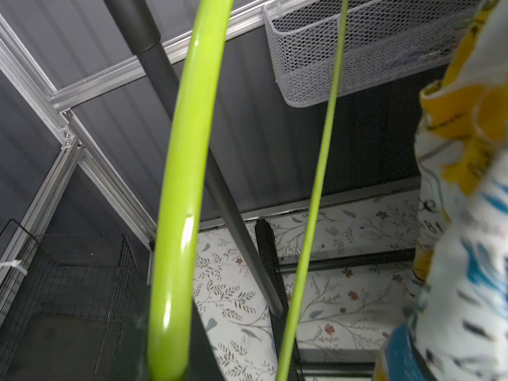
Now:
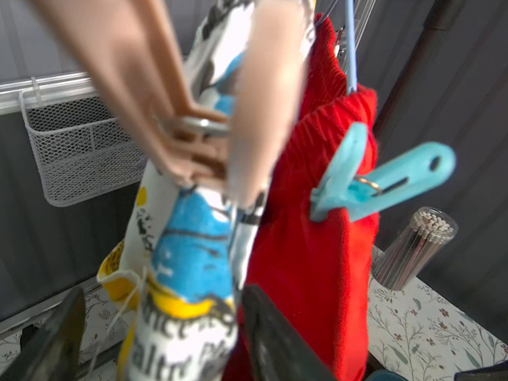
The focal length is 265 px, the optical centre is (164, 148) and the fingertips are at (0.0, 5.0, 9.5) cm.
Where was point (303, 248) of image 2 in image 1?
out of view
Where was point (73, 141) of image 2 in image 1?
[318, 38]
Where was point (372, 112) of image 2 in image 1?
out of view
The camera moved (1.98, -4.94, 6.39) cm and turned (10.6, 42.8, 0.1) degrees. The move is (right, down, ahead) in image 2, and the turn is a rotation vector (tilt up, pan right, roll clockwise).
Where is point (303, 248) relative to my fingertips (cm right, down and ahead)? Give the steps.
Match in image 1: out of view, so can't triangulate
Estimated depth ≈ 14.8 cm
Right of the camera ≈ 7.8 cm
Down from the camera ≈ 5.2 cm
From the fingertips = (right, down, depth) − fingertips = (7.8, 5.2, 14.8) − (0.0, 5.0, 9.5) = (7.8, 0.2, 5.3) cm
Is that point where the fingertips would close? no
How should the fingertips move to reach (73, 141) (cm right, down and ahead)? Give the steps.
Match in image 1: (318, 38)
Lens distortion: small, but non-square pixels can throw off triangulation
Estimated depth ≈ 30.7 cm
Right of the camera = (x − centre x) × depth / focal length = (73 − 164) × 30.7 / 265 = -10.5 cm
Down from the camera = (y − centre y) × depth / focal length = (141 − 148) × 30.7 / 265 = -0.8 cm
From the fingertips = (right, down, depth) − fingertips = (-10.5, -0.8, 30.7) − (0.0, 5.0, 9.5) = (-10.5, -5.8, 21.2) cm
Is that point where the fingertips would close? no
